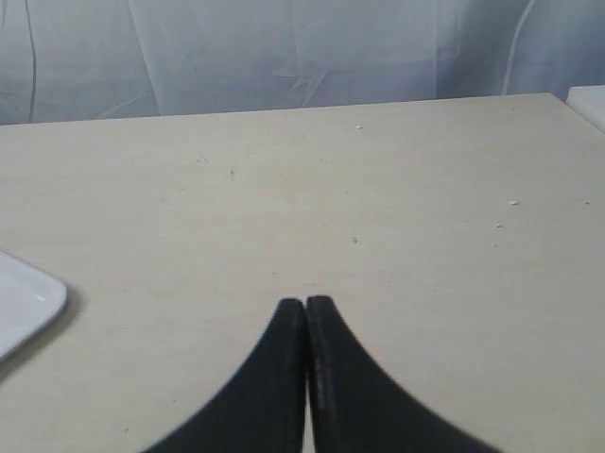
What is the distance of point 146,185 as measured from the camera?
50.9 cm

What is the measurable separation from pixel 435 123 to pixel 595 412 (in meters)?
0.389

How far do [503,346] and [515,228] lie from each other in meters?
0.134

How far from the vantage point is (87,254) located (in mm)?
418

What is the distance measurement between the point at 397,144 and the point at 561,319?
0.907ft

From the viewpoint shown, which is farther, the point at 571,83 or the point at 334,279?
the point at 571,83

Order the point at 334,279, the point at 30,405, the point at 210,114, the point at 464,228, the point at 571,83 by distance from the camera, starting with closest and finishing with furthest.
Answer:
the point at 30,405 < the point at 334,279 < the point at 464,228 < the point at 210,114 < the point at 571,83

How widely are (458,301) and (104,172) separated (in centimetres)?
40.8

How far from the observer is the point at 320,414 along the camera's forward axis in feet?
0.228

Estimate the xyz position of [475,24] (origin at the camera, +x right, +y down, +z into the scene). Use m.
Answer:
(0.253, -0.267, 0.686)

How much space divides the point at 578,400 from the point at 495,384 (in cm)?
4.6

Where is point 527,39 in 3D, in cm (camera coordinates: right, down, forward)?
(34.0, -25.1, 70.5)

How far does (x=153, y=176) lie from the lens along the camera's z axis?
1.716 ft

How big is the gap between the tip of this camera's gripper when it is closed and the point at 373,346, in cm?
21.1

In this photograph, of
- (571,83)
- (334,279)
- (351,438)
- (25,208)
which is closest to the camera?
(351,438)

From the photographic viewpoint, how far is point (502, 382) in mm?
289

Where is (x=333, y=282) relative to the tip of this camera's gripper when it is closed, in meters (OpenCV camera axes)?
(0.024, 0.027, 0.248)

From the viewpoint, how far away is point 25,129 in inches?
25.66

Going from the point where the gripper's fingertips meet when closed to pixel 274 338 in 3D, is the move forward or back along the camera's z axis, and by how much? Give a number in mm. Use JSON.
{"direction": "back", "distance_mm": 27}

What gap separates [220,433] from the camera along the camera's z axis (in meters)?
0.063

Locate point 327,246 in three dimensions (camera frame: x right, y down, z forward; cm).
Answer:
(2.3, 3.5, 40.4)

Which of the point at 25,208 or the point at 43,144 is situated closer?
the point at 25,208

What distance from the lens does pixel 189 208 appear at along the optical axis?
467 mm

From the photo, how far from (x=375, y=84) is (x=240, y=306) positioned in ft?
1.607

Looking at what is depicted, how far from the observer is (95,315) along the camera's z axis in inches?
14.03

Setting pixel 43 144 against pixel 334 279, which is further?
pixel 43 144

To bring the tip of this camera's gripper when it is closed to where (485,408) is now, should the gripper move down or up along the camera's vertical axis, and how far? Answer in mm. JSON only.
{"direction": "down", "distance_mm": 85}
